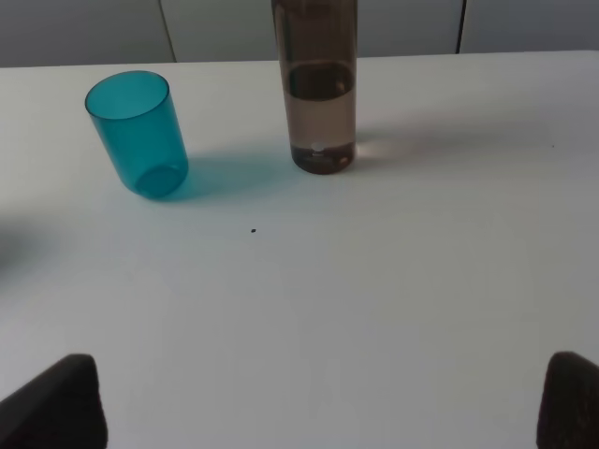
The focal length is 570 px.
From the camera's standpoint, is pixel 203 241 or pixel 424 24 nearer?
pixel 203 241

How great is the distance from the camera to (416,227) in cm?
46.7

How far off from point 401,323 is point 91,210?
283mm

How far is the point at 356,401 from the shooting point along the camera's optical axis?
374mm

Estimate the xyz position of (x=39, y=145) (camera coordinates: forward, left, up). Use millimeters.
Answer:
(561, 255, 78)

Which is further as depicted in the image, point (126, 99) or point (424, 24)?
point (424, 24)

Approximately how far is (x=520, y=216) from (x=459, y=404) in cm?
17.8

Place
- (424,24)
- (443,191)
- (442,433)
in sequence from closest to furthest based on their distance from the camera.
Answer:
(442,433) < (443,191) < (424,24)

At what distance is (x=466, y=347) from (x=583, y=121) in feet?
0.936

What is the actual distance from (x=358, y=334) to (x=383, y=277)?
54 mm

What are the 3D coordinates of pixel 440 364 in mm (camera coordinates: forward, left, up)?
(388, -94, -94)

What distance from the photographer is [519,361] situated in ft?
1.272

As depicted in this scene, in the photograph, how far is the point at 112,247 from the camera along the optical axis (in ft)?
1.542

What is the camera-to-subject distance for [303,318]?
416 mm

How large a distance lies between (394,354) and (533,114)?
302 millimetres

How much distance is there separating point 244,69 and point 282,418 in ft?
1.311

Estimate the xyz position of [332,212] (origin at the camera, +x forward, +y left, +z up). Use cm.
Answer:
(48.3, -2.6, 1.1)

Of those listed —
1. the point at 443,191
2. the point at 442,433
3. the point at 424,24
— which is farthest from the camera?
the point at 424,24

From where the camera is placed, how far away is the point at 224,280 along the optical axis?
1.449 ft

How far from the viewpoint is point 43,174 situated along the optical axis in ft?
1.745

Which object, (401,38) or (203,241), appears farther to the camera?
(401,38)

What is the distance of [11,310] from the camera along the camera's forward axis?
1.421ft

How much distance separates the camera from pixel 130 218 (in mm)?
490
